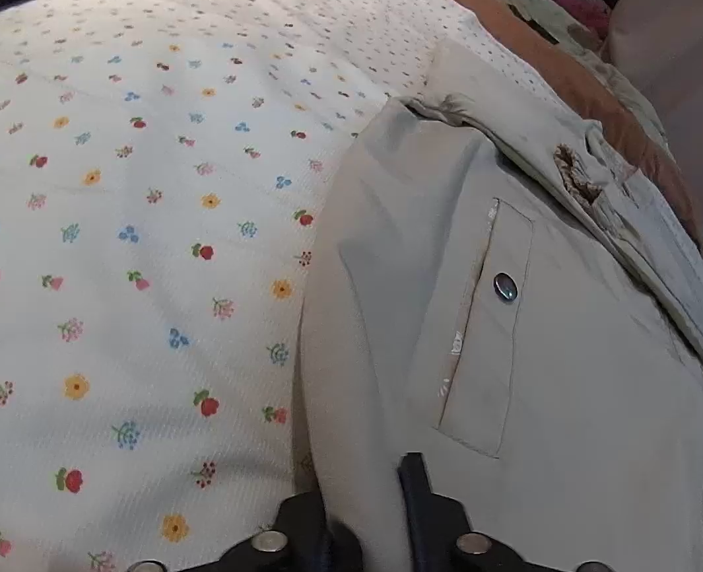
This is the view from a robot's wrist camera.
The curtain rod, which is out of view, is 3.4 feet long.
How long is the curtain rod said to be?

The curtain rod is said to be 3.4 feet long.

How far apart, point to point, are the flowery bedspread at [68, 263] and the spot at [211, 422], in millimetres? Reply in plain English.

A string stretched from the flowery bedspread at [68, 263] to the spot at [211, 422] would measure 66 mm.

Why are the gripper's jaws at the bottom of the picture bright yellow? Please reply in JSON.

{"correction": "The gripper's jaws are not bright yellow; they are black."}

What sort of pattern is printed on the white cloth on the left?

Small, colourful flowers and fruit-like motifs

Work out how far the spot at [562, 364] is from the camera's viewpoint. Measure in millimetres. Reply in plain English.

The spot at [562, 364] appears at a camera distance of 176 mm.

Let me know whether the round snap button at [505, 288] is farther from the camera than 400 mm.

no

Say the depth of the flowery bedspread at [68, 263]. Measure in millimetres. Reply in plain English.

From the viewpoint of this photo, the flowery bedspread at [68, 263] is 103 mm away.

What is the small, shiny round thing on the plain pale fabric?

It is a button or snap on a garment.

